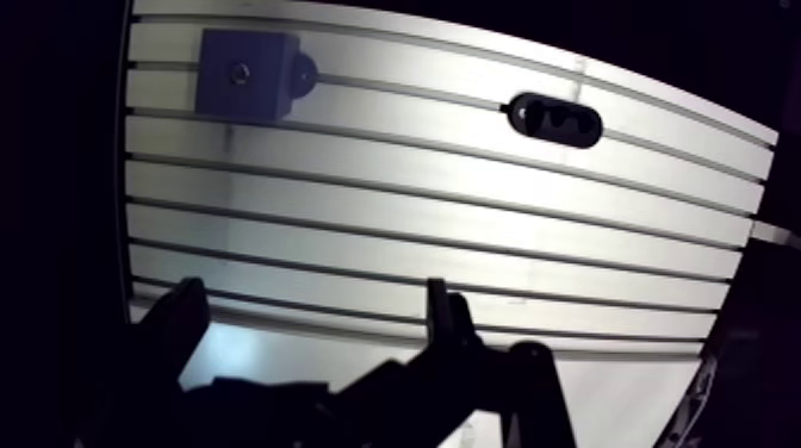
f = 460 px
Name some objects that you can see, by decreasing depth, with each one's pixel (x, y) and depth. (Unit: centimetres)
- black oval plastic part: [532, 114]; 42.2 cm
- purple box: [246, 76]; 34.5 cm

